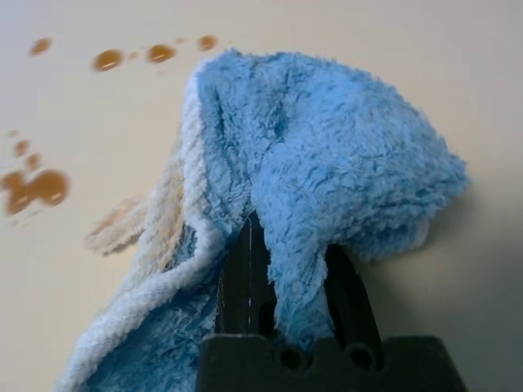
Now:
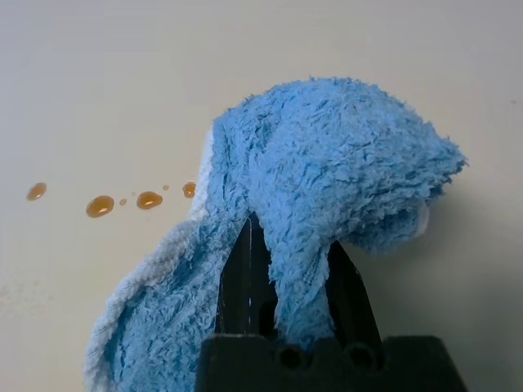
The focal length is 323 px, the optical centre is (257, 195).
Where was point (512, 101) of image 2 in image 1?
out of view
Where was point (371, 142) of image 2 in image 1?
moved
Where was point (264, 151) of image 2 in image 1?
moved
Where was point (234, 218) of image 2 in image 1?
moved
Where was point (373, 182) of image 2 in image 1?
moved
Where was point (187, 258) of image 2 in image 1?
moved
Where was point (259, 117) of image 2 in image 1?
moved
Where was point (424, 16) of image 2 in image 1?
out of view
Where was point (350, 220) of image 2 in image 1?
on the gripper
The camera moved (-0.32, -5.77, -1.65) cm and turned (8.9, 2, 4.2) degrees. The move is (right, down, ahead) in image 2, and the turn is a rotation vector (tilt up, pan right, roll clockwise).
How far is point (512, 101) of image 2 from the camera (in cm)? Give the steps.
In image 1: out of view, so can't triangulate
Depth by eye ~ 16.5 cm
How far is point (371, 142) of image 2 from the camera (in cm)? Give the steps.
In image 1: it moved, so can't triangulate
Depth by eye ~ 8.9 cm
